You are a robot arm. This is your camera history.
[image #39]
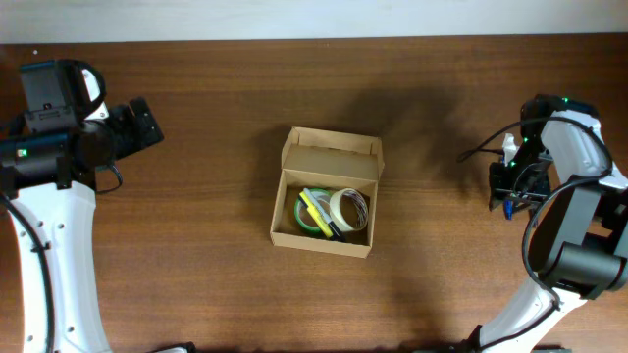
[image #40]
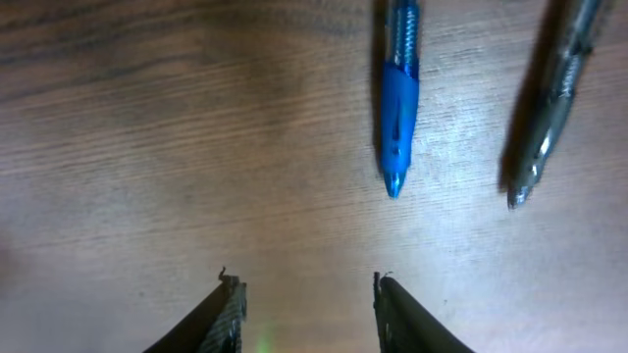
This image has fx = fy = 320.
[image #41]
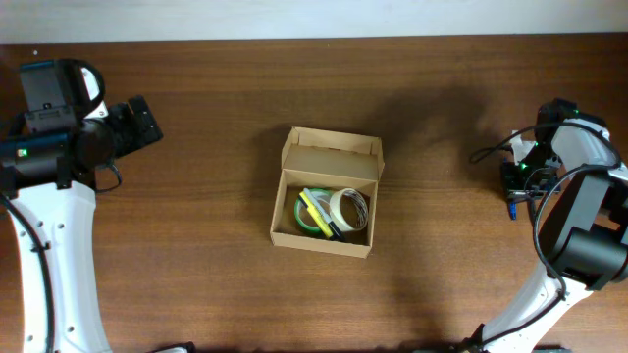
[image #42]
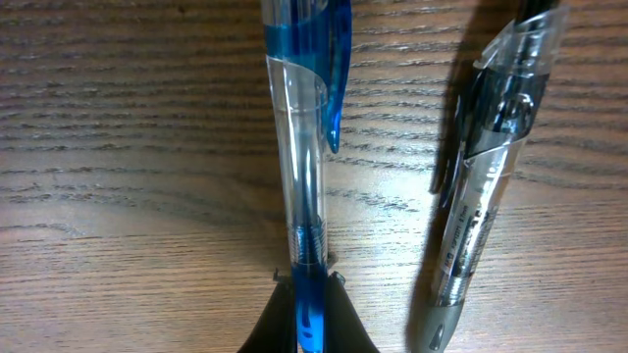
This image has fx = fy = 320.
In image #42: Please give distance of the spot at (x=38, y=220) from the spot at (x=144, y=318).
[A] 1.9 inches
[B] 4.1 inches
A
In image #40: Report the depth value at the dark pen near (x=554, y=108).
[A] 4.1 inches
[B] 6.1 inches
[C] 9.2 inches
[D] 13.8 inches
A
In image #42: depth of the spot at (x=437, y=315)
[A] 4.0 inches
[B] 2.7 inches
A
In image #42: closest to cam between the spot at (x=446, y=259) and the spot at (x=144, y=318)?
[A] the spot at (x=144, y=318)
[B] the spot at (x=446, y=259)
B
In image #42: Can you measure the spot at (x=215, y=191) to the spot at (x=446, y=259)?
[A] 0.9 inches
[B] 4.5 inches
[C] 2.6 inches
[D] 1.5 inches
C
